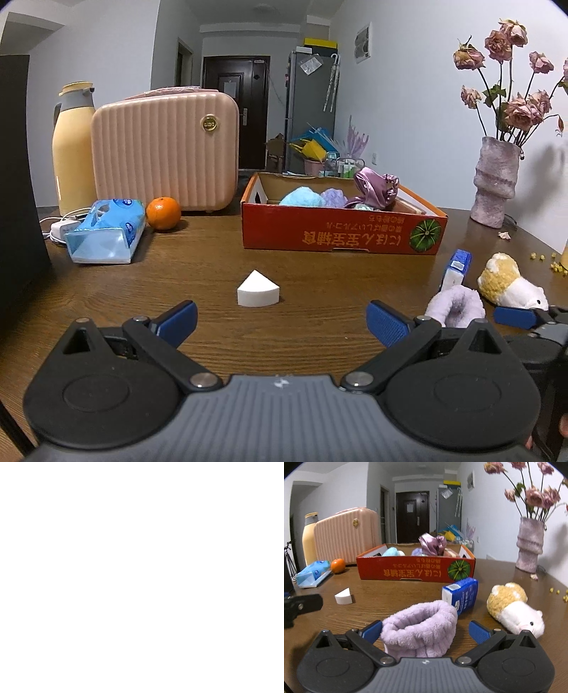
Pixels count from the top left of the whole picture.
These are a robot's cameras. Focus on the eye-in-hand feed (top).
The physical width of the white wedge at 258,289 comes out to 44 mm.
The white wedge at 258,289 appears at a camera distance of 272 mm.
